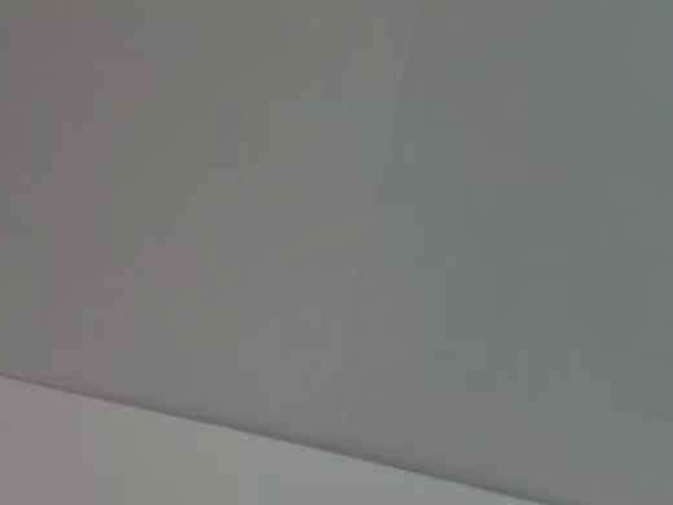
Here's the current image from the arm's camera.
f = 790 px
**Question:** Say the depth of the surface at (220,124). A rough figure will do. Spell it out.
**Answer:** four hundred thirty-four millimetres

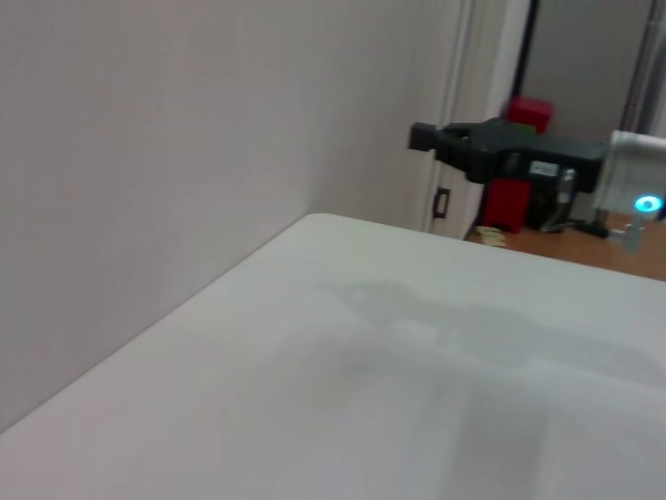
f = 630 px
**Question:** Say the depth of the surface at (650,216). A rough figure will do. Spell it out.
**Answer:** four hundred twenty-two millimetres

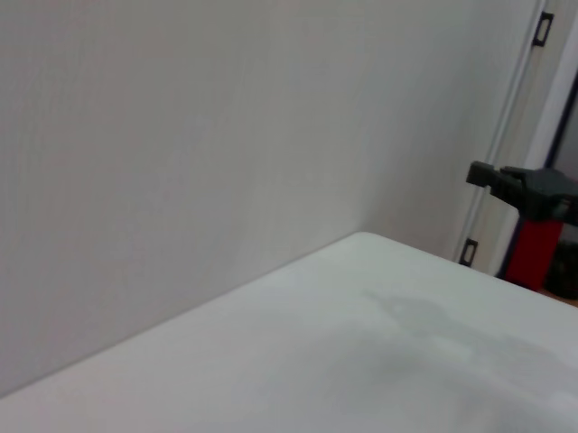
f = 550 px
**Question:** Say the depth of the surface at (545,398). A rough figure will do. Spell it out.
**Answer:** four hundred seventy-six millimetres

